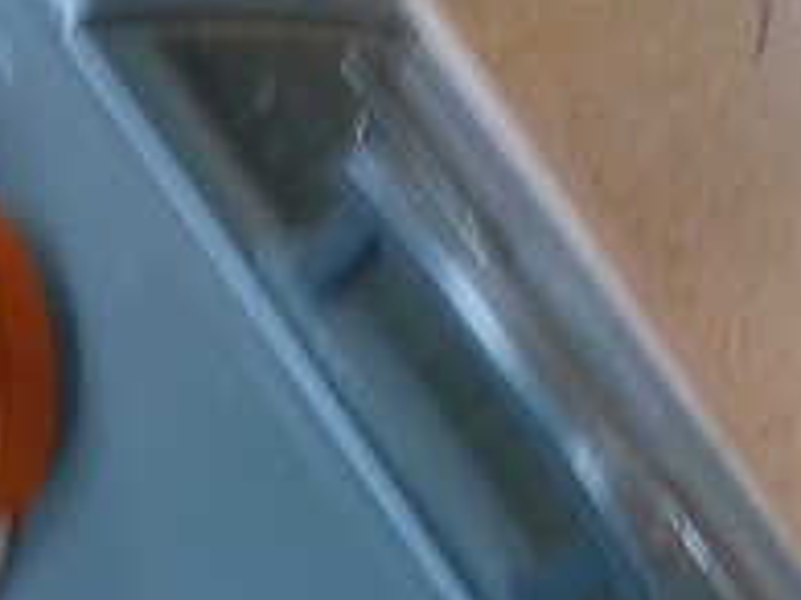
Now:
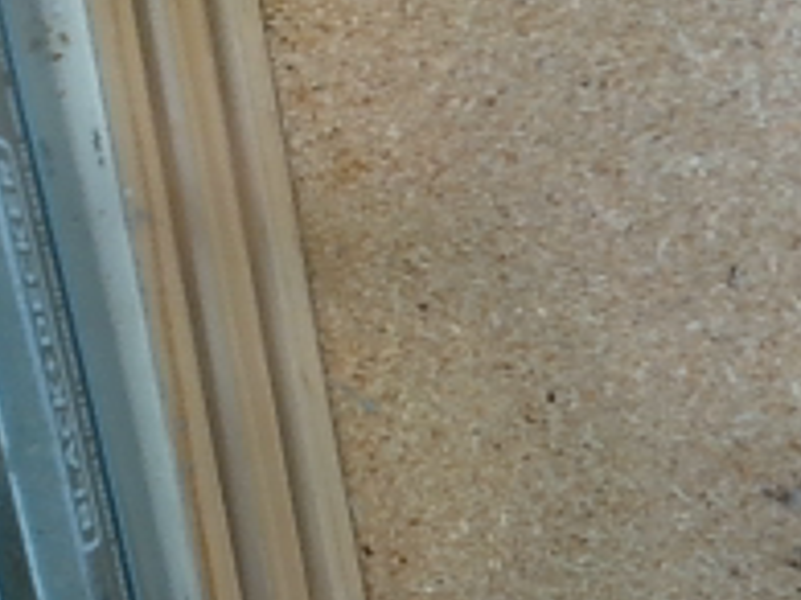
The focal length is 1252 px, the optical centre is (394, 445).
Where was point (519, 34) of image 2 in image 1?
[745, 146]
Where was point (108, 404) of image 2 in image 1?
[650, 361]
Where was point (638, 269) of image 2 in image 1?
out of view
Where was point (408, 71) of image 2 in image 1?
[694, 186]
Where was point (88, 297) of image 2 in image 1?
[623, 318]
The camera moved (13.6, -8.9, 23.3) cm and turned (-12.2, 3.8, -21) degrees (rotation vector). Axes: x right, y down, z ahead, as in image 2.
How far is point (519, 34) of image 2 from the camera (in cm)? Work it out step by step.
In image 1: (745, 146)
Lens distortion: small
Without the rotation = (745, 146) rotated by (12.2, -3.8, 21) degrees = (815, 3)
Parallax in x = 815 - 519 = 296 px
Pixels from centre = 815 - 394 = 421 px
Depth = (focal length × move right - pixels from centre × move ahead) / parallax = (1252 × 13.6 - 421 × 23.3) / 296 = (17027.2 - 9809.3) / 296 = 7217.9 / 296 = 24.4 cm
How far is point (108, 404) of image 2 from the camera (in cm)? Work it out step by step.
In image 1: (650, 361)
Lens distortion: small
Without the rotation = (650, 361) rotated by (12.2, -3.8, 21) degrees = (635, 180)
Parallax in x = 635 - 108 = 527 px
Pixels from centre = 635 - 394 = 241 px
Depth = (focal length × move right - pixels from centre × move ahead) / parallax = (1252 × 13.6 - 241 × 23.3) / 527 = (17027.2 - 5615.3) / 527 = 11411.9 / 527 = 21.7 cm
